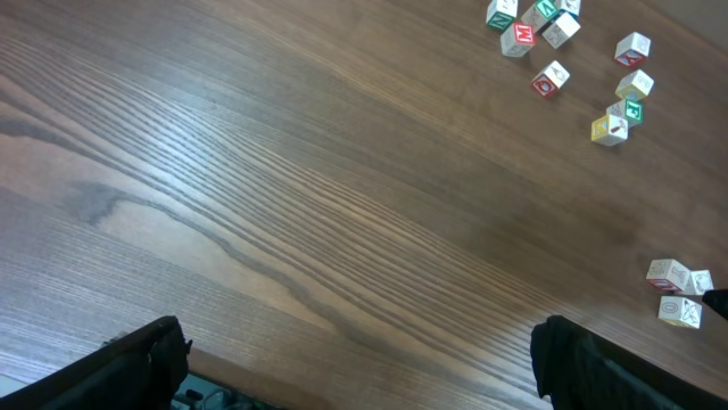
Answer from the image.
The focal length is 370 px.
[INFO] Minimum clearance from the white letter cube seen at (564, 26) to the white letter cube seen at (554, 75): 5cm
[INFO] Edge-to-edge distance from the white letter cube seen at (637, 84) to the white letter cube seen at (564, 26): 10cm
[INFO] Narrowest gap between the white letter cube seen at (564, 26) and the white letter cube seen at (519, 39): 4cm
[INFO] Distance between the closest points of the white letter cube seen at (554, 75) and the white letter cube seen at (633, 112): 8cm
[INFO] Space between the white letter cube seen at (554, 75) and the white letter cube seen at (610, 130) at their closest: 7cm
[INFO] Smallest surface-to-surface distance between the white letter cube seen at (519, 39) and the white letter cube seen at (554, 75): 3cm
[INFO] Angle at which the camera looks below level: 74 degrees
